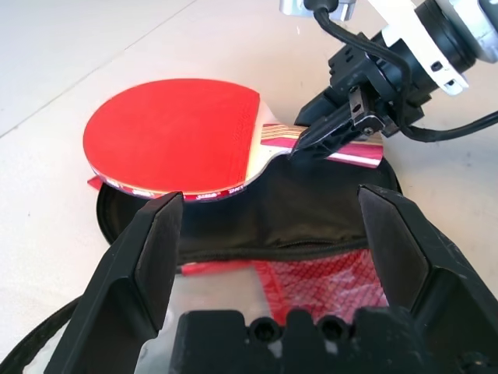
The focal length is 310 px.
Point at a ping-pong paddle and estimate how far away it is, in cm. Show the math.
Location: (199, 138)
Edges: (84, 134), (294, 143)
Size in pixels = sqrt((294 - 84)**2 + (143 - 134)**2) = 210 px
Real size ~ 16.5 cm
Distance from the camera = focal length * real size / size in pixels = 310 * 16.5 / 210 = 24.4 cm
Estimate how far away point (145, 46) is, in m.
0.457
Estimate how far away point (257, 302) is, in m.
0.214
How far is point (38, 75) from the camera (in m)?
0.413
